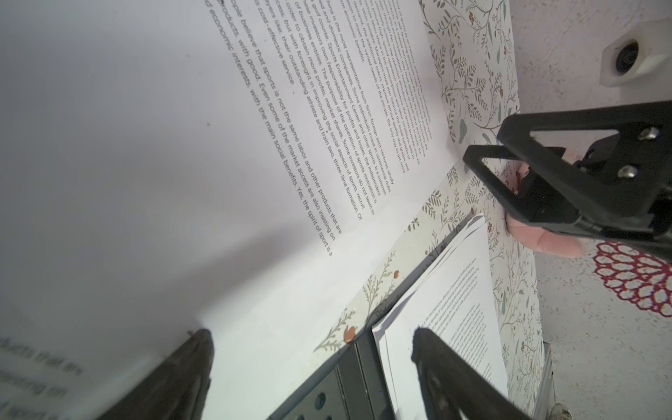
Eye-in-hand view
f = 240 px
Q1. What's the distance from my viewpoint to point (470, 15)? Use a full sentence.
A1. Point (470, 15) is at a depth of 27.8 centimeters.

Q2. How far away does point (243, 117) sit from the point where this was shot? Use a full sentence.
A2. Point (243, 117) appears at a camera distance of 10.8 centimeters.

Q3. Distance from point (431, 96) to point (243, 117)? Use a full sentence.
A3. Measured in 3D, the distance from point (243, 117) to point (431, 96) is 18.5 centimeters.

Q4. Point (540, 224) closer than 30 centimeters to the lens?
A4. Yes

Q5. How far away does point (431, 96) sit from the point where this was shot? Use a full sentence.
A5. The depth of point (431, 96) is 21.5 centimeters.

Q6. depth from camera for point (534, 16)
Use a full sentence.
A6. From the viewpoint of this photo, point (534, 16) is 42.2 centimeters away.

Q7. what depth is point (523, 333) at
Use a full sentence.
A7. From where the picture was taken, point (523, 333) is about 38.5 centimeters away.

